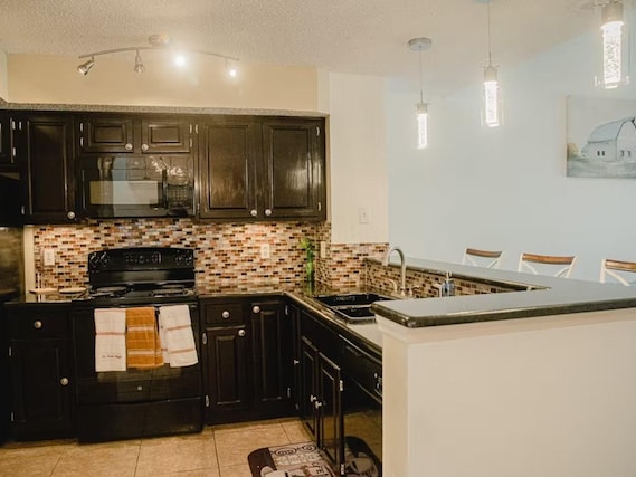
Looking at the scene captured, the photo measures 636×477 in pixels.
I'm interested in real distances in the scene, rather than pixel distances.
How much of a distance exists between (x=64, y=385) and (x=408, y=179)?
3187 mm

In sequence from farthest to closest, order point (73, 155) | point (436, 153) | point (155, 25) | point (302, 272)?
point (436, 153), point (302, 272), point (73, 155), point (155, 25)

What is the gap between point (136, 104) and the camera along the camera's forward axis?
300 cm

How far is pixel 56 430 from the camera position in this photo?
2.85 m

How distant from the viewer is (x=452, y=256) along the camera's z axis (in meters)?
4.49

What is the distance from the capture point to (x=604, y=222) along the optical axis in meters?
5.08

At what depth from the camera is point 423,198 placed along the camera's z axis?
4.35m

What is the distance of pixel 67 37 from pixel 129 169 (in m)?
0.85

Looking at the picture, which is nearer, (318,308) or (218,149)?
(318,308)

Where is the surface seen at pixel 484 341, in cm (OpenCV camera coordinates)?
(48, 30, 135)

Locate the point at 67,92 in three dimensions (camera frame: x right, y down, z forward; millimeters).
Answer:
(-1603, -938, 2909)

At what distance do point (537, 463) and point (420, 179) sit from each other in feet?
10.5

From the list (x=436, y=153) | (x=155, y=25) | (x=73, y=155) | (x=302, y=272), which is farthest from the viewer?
(x=436, y=153)

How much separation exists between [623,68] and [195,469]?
2768mm

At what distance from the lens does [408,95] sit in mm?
4250

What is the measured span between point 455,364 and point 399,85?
2.83 metres

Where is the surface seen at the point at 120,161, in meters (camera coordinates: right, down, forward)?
(-1.33, -0.52, 3.08)

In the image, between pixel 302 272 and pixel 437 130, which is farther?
pixel 437 130

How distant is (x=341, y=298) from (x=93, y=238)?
189cm

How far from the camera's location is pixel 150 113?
315cm

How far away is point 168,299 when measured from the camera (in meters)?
2.92

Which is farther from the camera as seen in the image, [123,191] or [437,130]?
[437,130]

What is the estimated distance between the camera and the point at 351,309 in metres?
2.63
